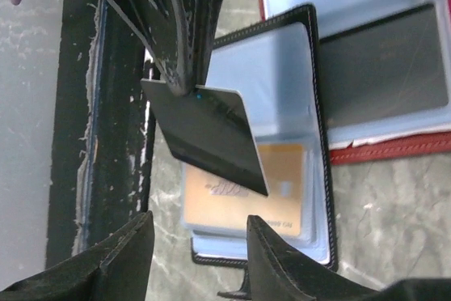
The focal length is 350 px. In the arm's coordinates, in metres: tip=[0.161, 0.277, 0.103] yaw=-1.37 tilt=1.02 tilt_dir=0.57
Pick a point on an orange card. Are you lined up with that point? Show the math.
Orange card: pixel (267, 205)
Where the gripper would land if it went straight down: (275, 213)
Offset right in the picture ≈ 0.000 m
Offset up in the picture ≈ 0.005 m
Picture right, in the arm's axes = (cos(yaw), sin(yaw)) = (cos(-1.37), sin(-1.37)) = (0.199, -0.980)
Picture up, in the arm's axes = (-sin(yaw), cos(yaw)) = (0.980, 0.199)
Move = offset right × picture right + offset up × picture up = 0.000 × (0.199, -0.980) + 0.005 × (0.980, 0.199) = (0.005, 0.001) m
New position = tip + move = (0.161, 0.277) + (0.005, 0.001) = (0.166, 0.278) m
Distance to move = √(0.005² + 0.001²) = 0.005 m
Lined up (within 0.02 m)? 0.005 < 0.02, so yes
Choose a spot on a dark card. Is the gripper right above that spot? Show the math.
Dark card: pixel (210, 137)
Where the gripper would land if it went straight down: (275, 213)
Offset right in the picture ≈ 0.000 m
Offset up in the picture ≈ 0.038 m
Picture right, in the arm's axes = (cos(yaw), sin(yaw)) = (cos(-1.37), sin(-1.37)) = (0.199, -0.980)
Picture up, in the arm's axes = (-sin(yaw), cos(yaw)) = (0.980, 0.199)
Move = offset right × picture right + offset up × picture up = 0.000 × (0.199, -0.980) + 0.038 × (0.980, 0.199) = (0.037, 0.008) m
New position = tip + move = (0.161, 0.277) + (0.037, 0.008) = (0.198, 0.285) m
Distance to move = √(0.037² + 0.008²) = 0.038 m
Lined up (within 0.02 m)? 0.038 ≥ 0.02, so no
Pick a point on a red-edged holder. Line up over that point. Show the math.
Red-edged holder: pixel (404, 137)
Where the gripper would land if it went straight down: (275, 213)
Offset right in the picture ≈ 0.075 m
Offset up in the picture ≈ 0.043 m
Picture right, in the arm's axes = (cos(yaw), sin(yaw)) = (cos(-1.37), sin(-1.37)) = (0.199, -0.980)
Picture up, in the arm's axes = (-sin(yaw), cos(yaw)) = (0.980, 0.199)
Move = offset right × picture right + offset up × picture up = 0.075 × (0.199, -0.980) + 0.043 × (0.980, 0.199) = (0.057, -0.065) m
New position = tip + move = (0.161, 0.277) + (0.057, -0.065) = (0.218, 0.212) m
Distance to move = √(0.057² + (-0.065)²) = 0.086 m
Lined up before the move (within 0.02 m)? 0.086 ≥ 0.02, so no
